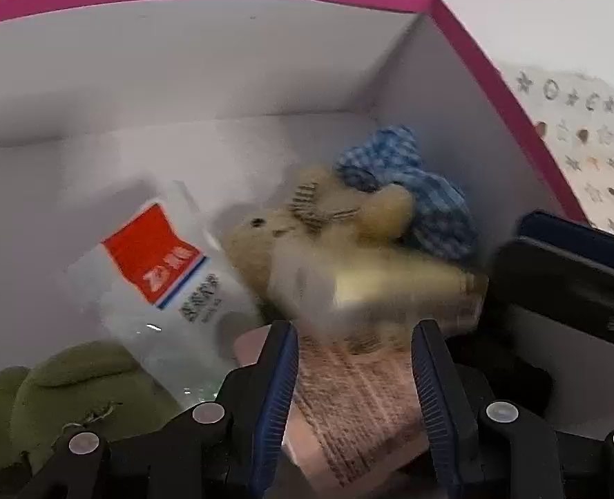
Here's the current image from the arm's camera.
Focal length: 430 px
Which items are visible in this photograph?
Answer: An open box with pink edges holds a beige teddy, a white packet with a red patch, a green plush-like object, a pink item covered in printed text and a blurred pale object, with dark gripper fingers in front.
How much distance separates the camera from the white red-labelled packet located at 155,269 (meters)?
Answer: 0.141 m
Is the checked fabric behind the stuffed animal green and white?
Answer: No, it is blue and white.
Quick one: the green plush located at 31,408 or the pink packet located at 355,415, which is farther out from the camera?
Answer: the pink packet
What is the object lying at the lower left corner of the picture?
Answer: It is a soft, green, plush-like object.
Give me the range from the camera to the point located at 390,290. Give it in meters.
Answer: 0.153 m
